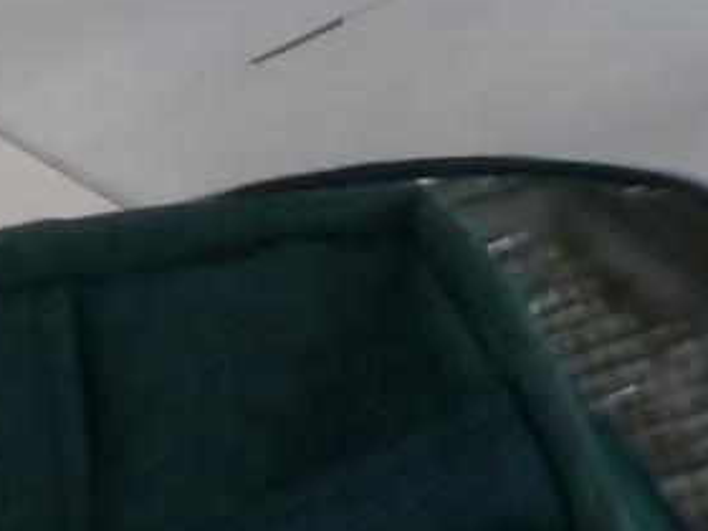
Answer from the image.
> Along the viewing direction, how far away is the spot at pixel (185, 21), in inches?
Approximately 23.6 in.
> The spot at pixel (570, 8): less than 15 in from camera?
No.
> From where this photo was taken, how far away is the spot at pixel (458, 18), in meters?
Approximately 0.690 m.
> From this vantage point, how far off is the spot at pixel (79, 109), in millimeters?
Approximately 644 mm.
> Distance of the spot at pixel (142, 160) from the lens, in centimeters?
Approximately 71.9 cm.
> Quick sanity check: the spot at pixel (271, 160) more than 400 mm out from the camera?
Yes.
